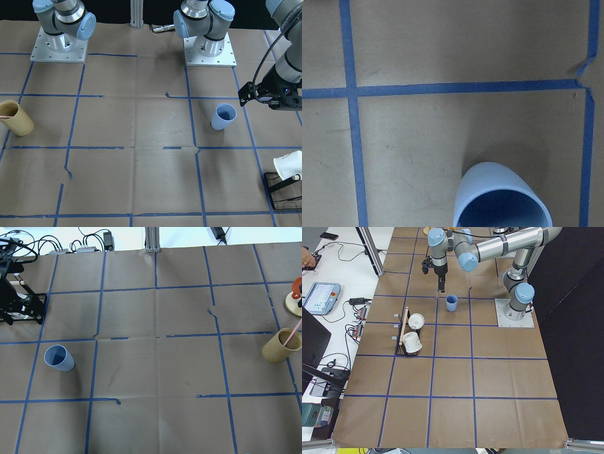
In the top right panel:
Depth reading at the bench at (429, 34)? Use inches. 14.1
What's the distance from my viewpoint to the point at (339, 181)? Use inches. 15.1
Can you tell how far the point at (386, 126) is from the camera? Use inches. 14.7
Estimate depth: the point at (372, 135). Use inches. 14.8
